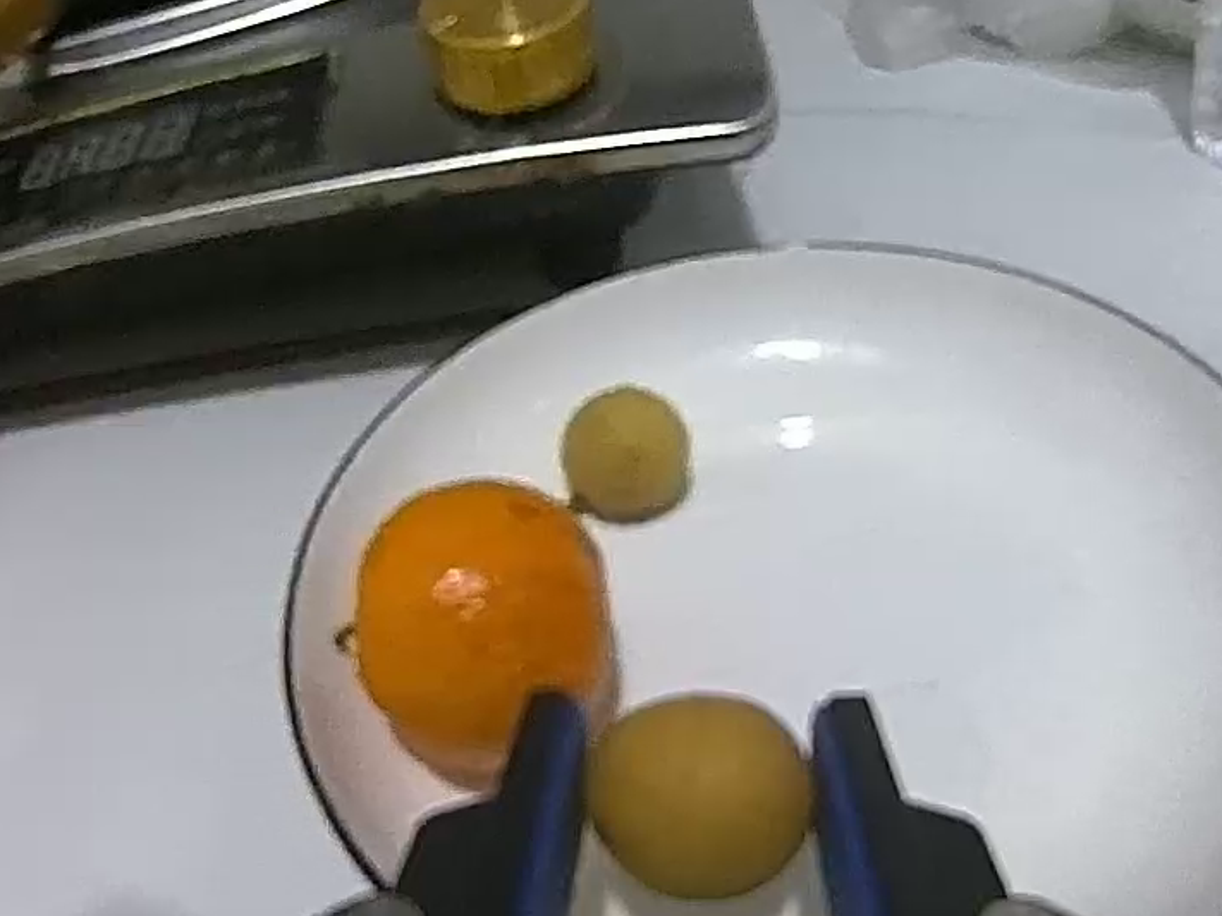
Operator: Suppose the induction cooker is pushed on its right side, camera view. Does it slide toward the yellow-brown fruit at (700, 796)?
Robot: no
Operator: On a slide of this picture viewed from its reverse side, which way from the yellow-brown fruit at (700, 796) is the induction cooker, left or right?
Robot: right
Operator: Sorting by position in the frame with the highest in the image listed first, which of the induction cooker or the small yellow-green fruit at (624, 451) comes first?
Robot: the induction cooker
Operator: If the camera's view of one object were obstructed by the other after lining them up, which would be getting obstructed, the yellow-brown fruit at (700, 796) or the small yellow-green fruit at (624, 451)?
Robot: the small yellow-green fruit
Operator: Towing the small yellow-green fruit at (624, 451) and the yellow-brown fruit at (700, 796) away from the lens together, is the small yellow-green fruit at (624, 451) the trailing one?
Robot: no
